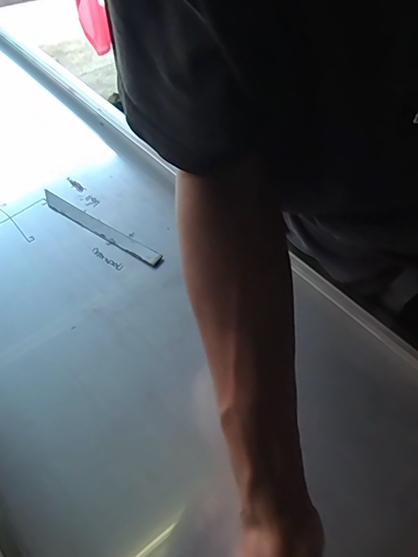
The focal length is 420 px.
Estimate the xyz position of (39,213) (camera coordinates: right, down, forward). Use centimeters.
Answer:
(-24.1, -9.2, 59.8)

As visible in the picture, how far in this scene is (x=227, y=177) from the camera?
289 millimetres

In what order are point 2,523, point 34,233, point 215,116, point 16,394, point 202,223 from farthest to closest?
point 34,233, point 16,394, point 2,523, point 202,223, point 215,116

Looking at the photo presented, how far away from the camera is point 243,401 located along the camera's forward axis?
0.294m

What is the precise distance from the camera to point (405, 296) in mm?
413

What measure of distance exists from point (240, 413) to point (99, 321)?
0.838ft

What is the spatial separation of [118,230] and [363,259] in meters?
0.320

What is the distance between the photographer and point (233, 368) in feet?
0.968

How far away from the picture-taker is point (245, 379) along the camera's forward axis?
296 mm

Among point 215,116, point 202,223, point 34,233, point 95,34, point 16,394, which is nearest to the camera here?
point 215,116

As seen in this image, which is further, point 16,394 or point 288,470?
point 16,394

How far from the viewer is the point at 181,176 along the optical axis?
30.3 centimetres

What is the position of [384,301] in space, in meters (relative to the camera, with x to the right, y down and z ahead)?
(0.184, 0.024, 0.445)

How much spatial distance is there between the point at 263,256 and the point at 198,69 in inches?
5.25

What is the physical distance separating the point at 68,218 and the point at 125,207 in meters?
0.082

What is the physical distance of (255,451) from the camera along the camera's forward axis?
11.35 inches

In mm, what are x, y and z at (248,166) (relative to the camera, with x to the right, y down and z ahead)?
(27, -77, 292)

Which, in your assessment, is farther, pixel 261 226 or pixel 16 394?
pixel 16 394

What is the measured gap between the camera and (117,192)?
0.634 metres

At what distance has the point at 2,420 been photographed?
0.424 m

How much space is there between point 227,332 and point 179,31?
0.609ft

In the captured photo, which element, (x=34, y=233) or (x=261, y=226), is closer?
(x=261, y=226)

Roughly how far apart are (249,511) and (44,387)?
264mm
